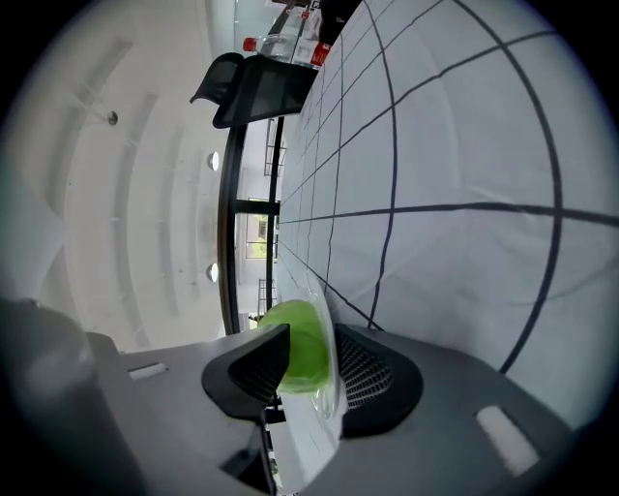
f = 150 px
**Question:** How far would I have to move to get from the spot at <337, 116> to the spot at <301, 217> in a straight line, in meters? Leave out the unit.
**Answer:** 0.16

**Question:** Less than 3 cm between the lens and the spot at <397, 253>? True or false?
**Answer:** false

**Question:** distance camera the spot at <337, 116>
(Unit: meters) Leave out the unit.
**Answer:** 0.13

